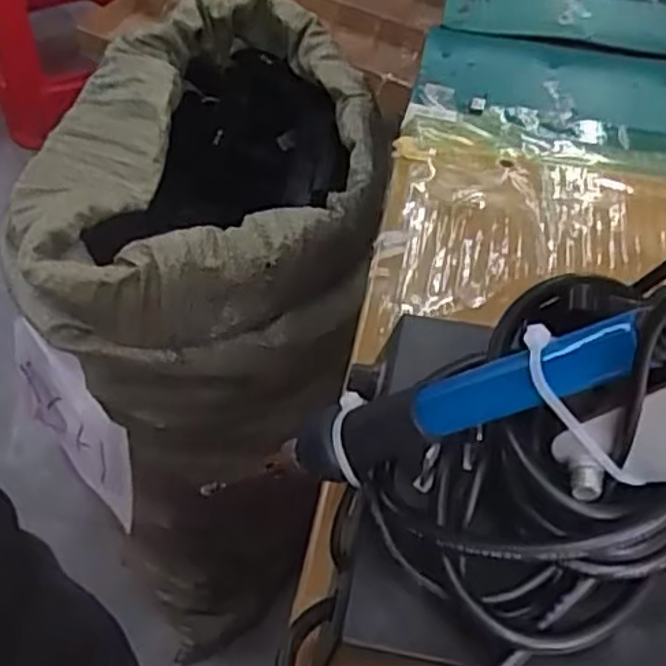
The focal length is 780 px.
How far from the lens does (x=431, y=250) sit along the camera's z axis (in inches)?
15.10

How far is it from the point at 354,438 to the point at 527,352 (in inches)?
2.58

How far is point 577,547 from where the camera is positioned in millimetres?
199

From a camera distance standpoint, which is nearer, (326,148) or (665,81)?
(665,81)

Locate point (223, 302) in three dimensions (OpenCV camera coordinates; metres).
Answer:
(-0.080, -0.022, 0.568)

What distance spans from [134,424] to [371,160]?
0.957ft

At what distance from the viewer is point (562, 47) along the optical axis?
0.48 meters

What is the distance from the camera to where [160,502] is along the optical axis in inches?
29.85

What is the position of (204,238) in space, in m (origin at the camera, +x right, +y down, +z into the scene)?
(-0.090, -0.066, 0.548)

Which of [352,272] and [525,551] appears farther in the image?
[352,272]

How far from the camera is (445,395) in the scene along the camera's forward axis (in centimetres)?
21.1

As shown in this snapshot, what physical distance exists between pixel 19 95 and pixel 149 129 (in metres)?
1.01

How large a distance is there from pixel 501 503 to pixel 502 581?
0.069 feet

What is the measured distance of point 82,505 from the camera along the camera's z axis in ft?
3.83

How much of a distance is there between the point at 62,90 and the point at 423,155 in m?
1.29

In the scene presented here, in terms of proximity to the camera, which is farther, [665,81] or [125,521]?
[125,521]

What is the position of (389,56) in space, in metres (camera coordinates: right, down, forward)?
(0.093, -0.460, 1.289)

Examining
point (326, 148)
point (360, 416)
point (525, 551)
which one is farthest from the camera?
point (326, 148)

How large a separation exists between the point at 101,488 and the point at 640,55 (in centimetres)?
57.2

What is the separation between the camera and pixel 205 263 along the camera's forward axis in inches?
21.54

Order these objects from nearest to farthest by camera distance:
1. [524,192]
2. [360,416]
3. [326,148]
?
[360,416] → [524,192] → [326,148]

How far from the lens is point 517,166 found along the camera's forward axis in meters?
0.42

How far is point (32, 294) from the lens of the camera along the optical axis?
592mm
